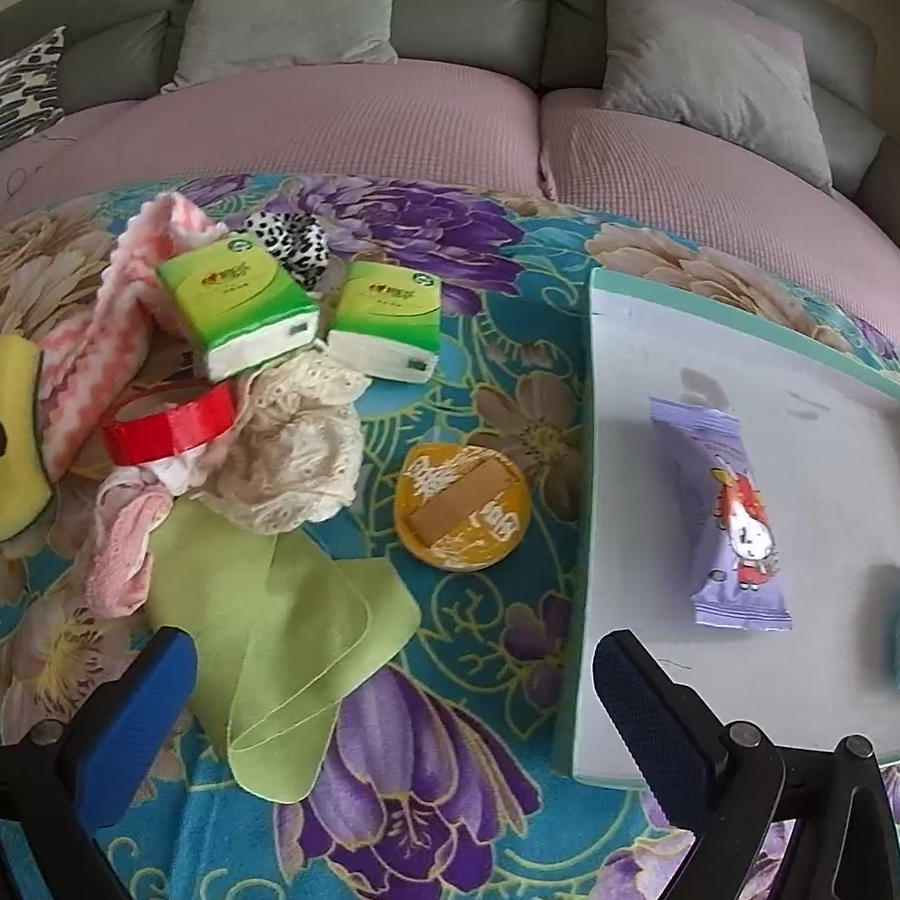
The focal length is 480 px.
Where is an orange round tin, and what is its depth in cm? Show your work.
Pixel: (465, 515)
Endpoints: (393, 497), (529, 519)
Span in the image = √((529 − 393)² + (519 − 497)²) = 138 px
True span ≈ 5.0 cm
Distance = focal length × true span ÷ span in the image = 480 × 5.0 ÷ 138 = 17.4 cm
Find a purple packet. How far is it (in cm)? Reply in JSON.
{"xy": [733, 518], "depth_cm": 14.2}
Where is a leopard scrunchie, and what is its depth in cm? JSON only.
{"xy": [293, 241], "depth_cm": 22.1}
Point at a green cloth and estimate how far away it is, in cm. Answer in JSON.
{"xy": [289, 634], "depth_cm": 15.9}
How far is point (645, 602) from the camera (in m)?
0.16
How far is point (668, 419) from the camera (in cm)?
17.6
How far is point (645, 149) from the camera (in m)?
0.37
